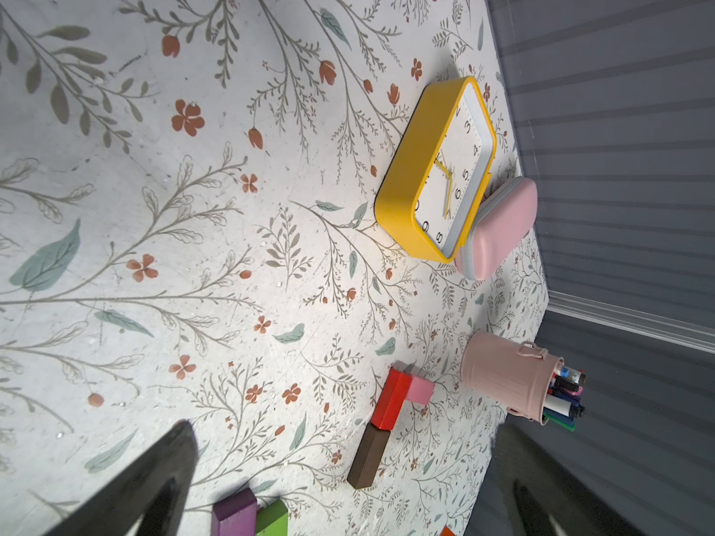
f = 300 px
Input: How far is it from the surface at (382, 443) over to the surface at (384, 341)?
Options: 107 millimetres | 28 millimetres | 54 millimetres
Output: 107 millimetres
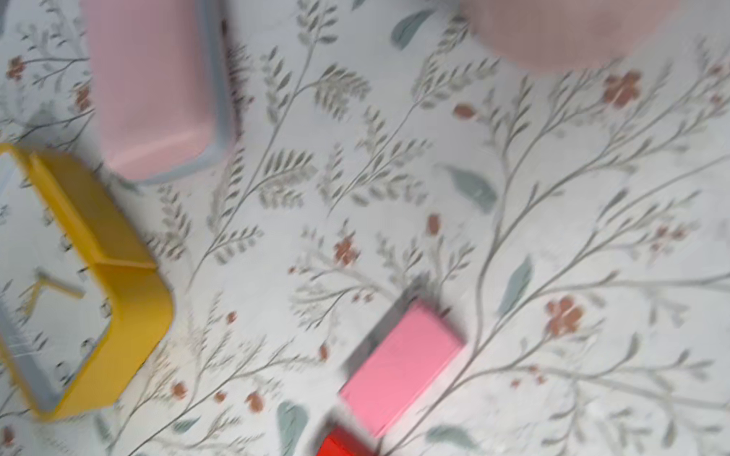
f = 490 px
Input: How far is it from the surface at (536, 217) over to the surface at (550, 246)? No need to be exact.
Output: 13 millimetres.
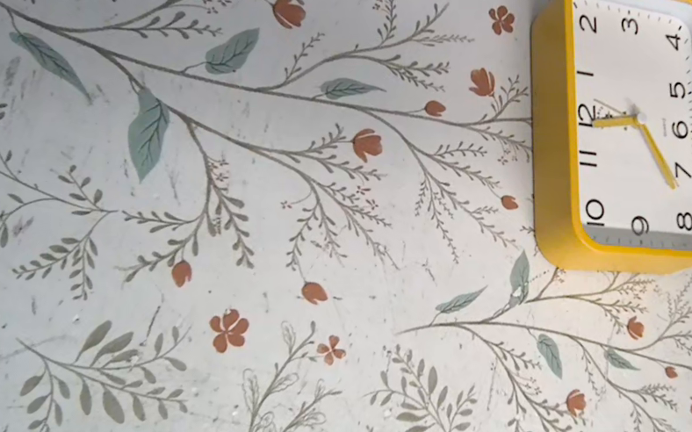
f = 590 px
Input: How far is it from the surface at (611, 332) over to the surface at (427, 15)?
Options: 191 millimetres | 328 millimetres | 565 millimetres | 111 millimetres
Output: 191 millimetres
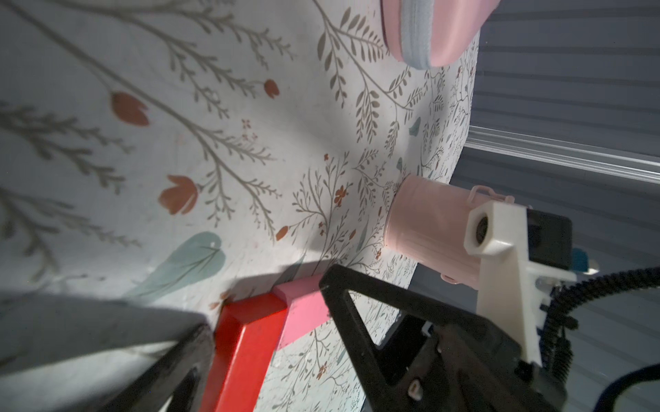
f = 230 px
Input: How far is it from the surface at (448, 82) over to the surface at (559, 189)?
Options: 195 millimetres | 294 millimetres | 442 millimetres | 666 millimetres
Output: 442 millimetres
